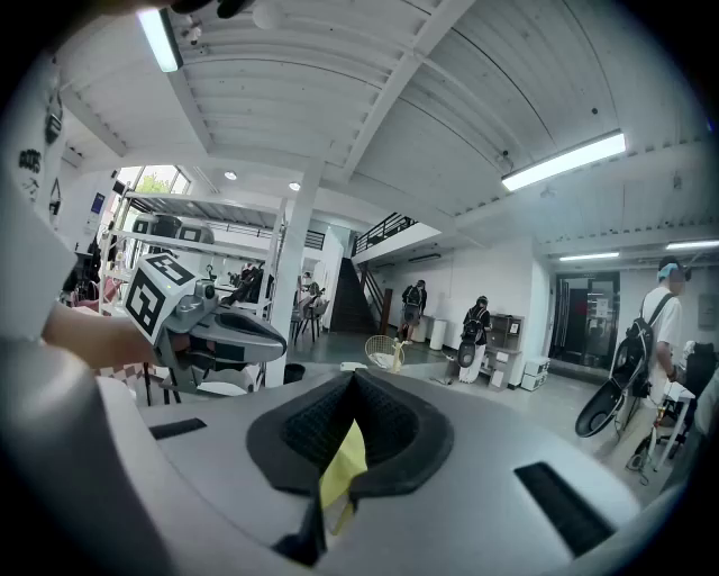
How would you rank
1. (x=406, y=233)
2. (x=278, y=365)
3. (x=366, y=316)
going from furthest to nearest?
(x=366, y=316), (x=406, y=233), (x=278, y=365)

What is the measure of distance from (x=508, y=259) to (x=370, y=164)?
3.25 m

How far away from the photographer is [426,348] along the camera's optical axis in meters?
3.79

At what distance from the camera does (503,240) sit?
2945 millimetres

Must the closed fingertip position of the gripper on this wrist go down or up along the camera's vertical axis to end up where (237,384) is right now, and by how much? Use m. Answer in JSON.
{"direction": "down", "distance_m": 0.576}

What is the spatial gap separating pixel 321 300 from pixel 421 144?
2.91 metres

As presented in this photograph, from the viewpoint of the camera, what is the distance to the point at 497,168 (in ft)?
4.70

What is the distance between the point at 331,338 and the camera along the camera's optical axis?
11.452ft

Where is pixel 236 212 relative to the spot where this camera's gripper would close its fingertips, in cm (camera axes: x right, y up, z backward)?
(-123.4, 77.1, -129.4)

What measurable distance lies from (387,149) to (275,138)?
1.38 meters

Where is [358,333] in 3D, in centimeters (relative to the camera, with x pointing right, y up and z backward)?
(-2.7, -130.8, -429.6)

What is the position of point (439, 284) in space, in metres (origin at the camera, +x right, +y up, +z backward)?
(2.253, -0.016, -4.498)

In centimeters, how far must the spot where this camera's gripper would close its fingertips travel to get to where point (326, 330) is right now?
415.0

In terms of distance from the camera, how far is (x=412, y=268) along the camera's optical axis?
18.466 feet

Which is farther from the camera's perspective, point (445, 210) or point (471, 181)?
point (445, 210)

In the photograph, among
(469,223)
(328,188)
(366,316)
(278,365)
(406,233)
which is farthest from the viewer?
(366,316)

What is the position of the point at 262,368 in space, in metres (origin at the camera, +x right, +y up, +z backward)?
(-1.208, -1.052, -1.790)

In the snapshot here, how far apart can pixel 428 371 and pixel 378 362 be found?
1.45 metres

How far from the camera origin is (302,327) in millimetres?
3644

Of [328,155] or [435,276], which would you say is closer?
[328,155]

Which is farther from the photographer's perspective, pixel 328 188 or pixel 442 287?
pixel 442 287

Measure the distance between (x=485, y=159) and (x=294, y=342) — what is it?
374.5cm

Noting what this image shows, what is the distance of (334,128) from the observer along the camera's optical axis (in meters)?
1.45

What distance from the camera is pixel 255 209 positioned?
1.31m

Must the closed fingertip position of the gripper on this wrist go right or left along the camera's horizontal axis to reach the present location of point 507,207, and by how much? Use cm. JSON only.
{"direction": "right", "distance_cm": 210.5}

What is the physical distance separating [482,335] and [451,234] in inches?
78.75

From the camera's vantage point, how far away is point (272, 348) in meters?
0.18
